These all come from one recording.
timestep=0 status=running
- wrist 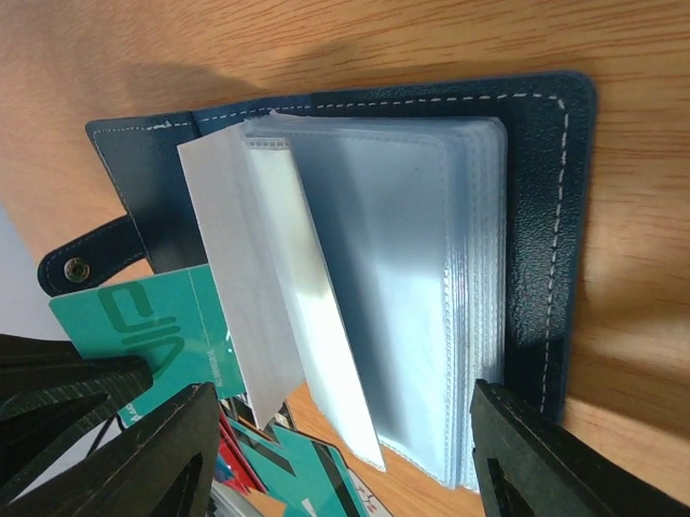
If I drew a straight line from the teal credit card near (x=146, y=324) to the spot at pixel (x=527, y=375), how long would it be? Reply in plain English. The actual distance between the teal credit card near (x=146, y=324) and the spot at pixel (x=527, y=375) is close to 12.4 centimetres.
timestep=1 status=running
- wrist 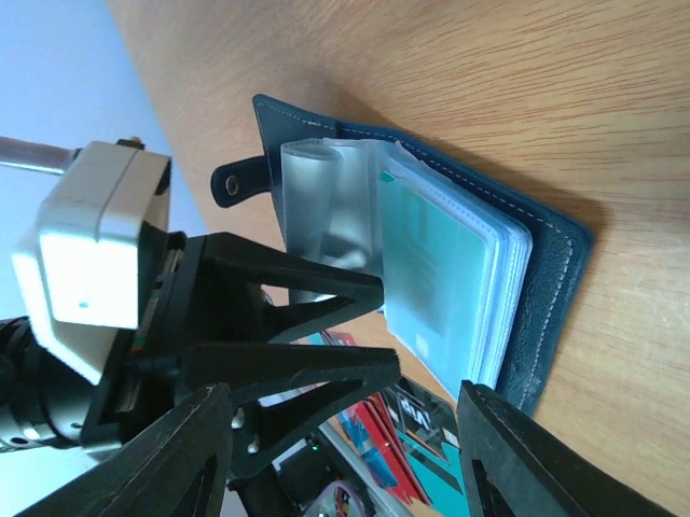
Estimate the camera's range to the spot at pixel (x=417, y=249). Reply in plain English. The spot at pixel (x=417, y=249) sits 15.2 centimetres from the camera.
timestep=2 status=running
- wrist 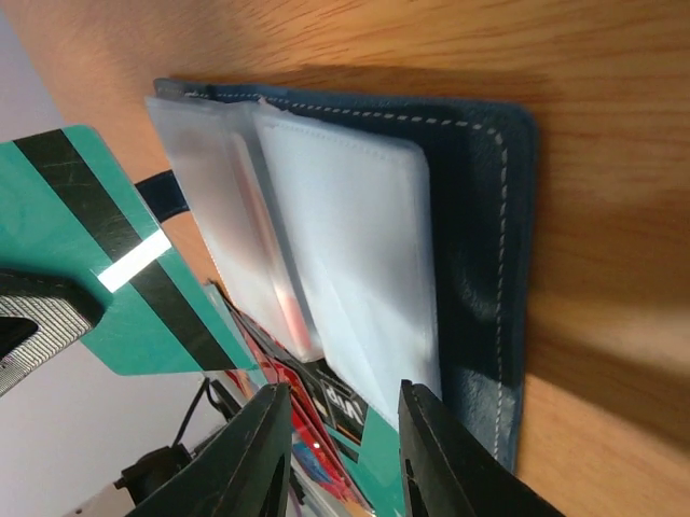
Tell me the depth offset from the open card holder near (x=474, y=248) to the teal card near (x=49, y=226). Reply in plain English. From the viewpoint, the teal card near (x=49, y=226) is farther than the open card holder near (x=474, y=248) by approximately 2.6 centimetres.
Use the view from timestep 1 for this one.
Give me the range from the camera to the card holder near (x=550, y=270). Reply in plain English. The depth of the card holder near (x=550, y=270) is 11.5 centimetres.
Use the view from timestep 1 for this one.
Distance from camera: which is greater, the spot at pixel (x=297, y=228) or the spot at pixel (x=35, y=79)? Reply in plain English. For the spot at pixel (x=297, y=228) versus the spot at pixel (x=35, y=79), the deeper object is the spot at pixel (x=35, y=79).
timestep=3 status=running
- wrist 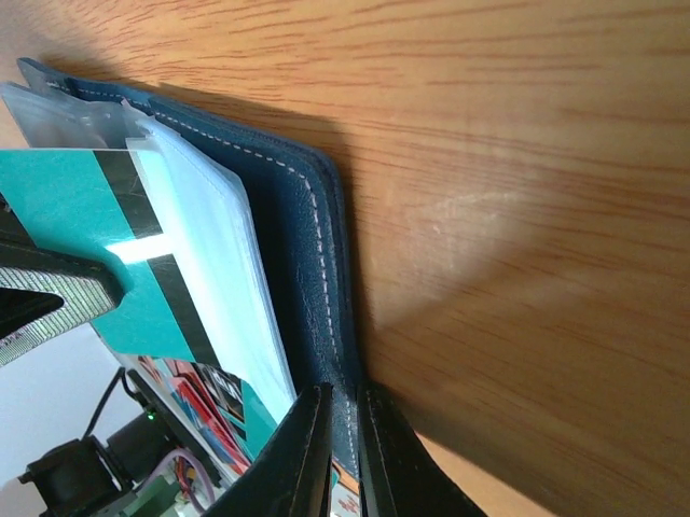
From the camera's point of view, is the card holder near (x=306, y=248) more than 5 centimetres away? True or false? True.
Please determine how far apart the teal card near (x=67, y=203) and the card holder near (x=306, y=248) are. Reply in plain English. A straight line from the teal card near (x=67, y=203) to the card holder near (x=306, y=248) would be 8.3 centimetres long.
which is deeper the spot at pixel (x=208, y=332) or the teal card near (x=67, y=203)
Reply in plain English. Of the spot at pixel (x=208, y=332) and the teal card near (x=67, y=203), the camera is farther from the spot at pixel (x=208, y=332).
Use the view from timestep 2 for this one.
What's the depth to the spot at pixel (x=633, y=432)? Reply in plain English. The z-distance from the camera to the spot at pixel (x=633, y=432) is 7.5 centimetres.
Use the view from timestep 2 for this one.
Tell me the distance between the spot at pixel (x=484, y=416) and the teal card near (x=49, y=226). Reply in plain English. As the crow flies, the spot at pixel (x=484, y=416) to the teal card near (x=49, y=226) is 11.5 centimetres.
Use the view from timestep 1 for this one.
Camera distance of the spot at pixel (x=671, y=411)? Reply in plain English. The spot at pixel (x=671, y=411) is at a depth of 10.7 centimetres.
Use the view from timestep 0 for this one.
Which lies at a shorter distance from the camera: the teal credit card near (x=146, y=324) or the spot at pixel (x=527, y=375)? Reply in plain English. Of the teal credit card near (x=146, y=324) and the spot at pixel (x=527, y=375), the shallower in depth is the spot at pixel (x=527, y=375).
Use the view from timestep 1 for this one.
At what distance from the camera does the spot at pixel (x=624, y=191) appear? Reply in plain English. Seen from the camera, the spot at pixel (x=624, y=191) lies at a depth of 9.3 centimetres.
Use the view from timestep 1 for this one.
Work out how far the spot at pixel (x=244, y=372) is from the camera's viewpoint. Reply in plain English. Along the camera's viewing axis, the spot at pixel (x=244, y=372) is 13.9 centimetres out.
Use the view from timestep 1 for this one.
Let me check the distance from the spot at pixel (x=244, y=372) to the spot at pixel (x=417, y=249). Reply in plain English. In the real scene, the spot at pixel (x=244, y=372) and the spot at pixel (x=417, y=249) are separated by 7.3 centimetres, point to point.
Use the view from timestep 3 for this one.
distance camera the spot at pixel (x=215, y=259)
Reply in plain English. Along the camera's viewing axis, the spot at pixel (x=215, y=259) is 9.9 centimetres out.
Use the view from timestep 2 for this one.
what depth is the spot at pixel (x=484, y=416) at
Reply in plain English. The spot at pixel (x=484, y=416) appears at a camera distance of 10.0 centimetres.
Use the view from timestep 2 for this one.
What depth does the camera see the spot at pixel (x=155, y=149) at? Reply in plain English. The scene depth at the spot at pixel (x=155, y=149) is 23.8 centimetres.
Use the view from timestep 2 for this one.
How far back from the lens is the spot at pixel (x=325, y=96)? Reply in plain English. From the lens, the spot at pixel (x=325, y=96) is about 9.1 centimetres away.
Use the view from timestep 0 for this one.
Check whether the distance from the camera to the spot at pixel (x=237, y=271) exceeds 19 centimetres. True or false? False.
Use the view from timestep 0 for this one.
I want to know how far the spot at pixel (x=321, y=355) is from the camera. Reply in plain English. The depth of the spot at pixel (x=321, y=355) is 12.0 centimetres.
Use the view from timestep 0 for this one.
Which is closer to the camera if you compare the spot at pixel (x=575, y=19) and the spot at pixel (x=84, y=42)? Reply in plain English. Of the two, the spot at pixel (x=575, y=19) and the spot at pixel (x=84, y=42), the one nearest the camera is the spot at pixel (x=575, y=19).
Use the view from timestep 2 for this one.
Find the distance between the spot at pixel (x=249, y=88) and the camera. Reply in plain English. The camera is separated from the spot at pixel (x=249, y=88) by 11.6 centimetres.
